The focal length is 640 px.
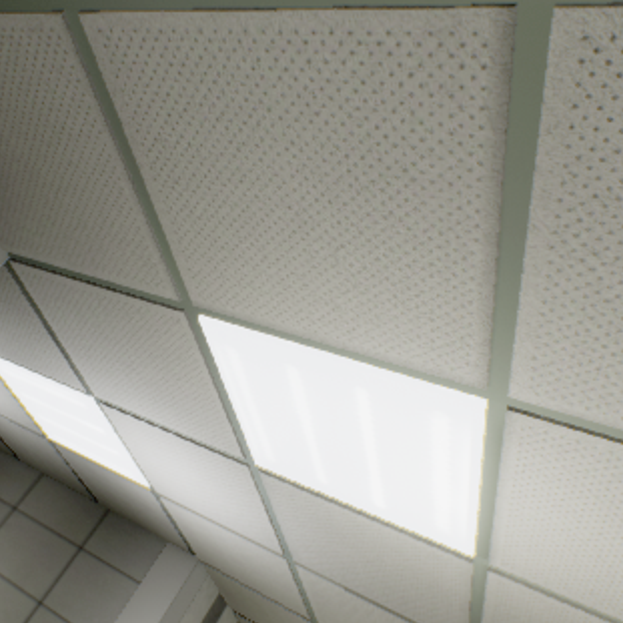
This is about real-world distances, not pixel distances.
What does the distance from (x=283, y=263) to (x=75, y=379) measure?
1.92 m

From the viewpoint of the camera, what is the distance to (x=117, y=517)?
4.96 m

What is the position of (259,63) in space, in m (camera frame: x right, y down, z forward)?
(-0.11, -0.50, 1.31)

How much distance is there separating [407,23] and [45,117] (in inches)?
43.6

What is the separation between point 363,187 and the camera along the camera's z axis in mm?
1416

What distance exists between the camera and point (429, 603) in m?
2.95

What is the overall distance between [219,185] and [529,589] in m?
1.82

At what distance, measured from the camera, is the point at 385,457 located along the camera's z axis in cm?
220

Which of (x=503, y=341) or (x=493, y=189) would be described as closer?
(x=493, y=189)

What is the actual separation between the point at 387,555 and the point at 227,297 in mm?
1497

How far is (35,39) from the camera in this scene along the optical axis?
155 centimetres

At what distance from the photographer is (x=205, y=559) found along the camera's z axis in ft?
14.9

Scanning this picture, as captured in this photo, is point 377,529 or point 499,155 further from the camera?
point 377,529

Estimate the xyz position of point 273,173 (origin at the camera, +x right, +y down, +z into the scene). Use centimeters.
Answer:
(-10, -32, 151)

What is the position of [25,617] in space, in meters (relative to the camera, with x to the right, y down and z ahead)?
(-2.16, 2.31, 4.45)

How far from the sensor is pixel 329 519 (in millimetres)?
2826

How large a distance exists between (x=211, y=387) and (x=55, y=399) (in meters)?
1.61

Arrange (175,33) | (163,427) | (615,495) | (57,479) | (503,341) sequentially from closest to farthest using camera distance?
(175,33)
(503,341)
(615,495)
(163,427)
(57,479)

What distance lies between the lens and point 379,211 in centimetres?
144

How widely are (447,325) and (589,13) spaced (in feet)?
2.48

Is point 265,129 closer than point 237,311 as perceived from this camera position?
Yes

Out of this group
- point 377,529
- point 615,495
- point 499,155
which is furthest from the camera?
point 377,529

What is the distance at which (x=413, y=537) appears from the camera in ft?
8.33
